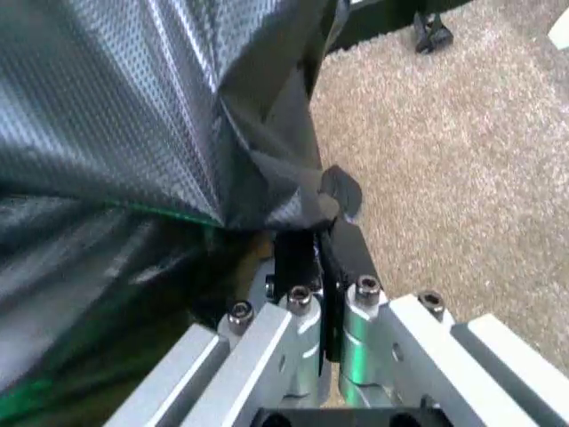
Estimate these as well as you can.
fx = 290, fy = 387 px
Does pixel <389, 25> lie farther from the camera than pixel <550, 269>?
Yes.
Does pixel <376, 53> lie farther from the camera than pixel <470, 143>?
Yes.
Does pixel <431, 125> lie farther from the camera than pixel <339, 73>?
No.
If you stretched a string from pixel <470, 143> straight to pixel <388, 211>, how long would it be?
Pixel <470, 143> and pixel <388, 211> sit about 123 millimetres from each other.
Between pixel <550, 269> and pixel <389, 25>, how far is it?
The distance of pixel <389, 25> from pixel <550, 269> is about 317 millimetres.
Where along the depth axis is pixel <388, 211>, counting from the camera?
The estimated depth of pixel <388, 211> from the camera is 344 millimetres.
